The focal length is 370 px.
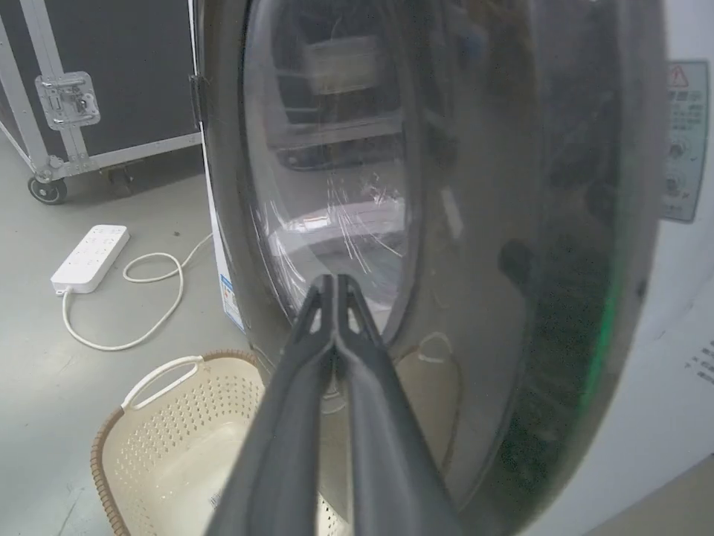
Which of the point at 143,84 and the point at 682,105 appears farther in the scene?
the point at 143,84

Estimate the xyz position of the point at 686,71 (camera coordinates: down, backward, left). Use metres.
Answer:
(-0.096, -0.181, -0.161)

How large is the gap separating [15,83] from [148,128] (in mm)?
324

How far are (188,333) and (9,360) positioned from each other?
0.333m

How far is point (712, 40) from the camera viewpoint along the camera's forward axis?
0.169 metres

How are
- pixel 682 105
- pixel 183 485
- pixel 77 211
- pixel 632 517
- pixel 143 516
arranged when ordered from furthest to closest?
pixel 77 211 > pixel 632 517 > pixel 183 485 > pixel 143 516 > pixel 682 105

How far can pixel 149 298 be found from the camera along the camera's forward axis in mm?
791

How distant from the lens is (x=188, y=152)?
1446 millimetres

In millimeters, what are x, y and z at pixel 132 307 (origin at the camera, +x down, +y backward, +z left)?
(89, -764, 500)

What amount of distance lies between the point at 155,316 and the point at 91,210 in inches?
21.44

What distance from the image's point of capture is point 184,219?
3.473 feet

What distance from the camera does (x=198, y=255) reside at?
3.064 feet

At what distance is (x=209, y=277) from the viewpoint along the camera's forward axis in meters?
0.872

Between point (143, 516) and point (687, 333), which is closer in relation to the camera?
point (687, 333)

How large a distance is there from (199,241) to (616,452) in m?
0.974

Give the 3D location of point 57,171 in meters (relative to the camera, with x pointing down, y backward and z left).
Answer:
(-0.257, -0.881, 0.796)

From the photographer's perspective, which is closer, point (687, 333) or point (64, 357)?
point (687, 333)

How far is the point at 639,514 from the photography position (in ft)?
1.925

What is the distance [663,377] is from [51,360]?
875 millimetres

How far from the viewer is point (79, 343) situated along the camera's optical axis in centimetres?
67.3

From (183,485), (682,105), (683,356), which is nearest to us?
(682,105)

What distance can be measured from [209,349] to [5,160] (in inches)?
51.13

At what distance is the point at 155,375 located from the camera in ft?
1.510
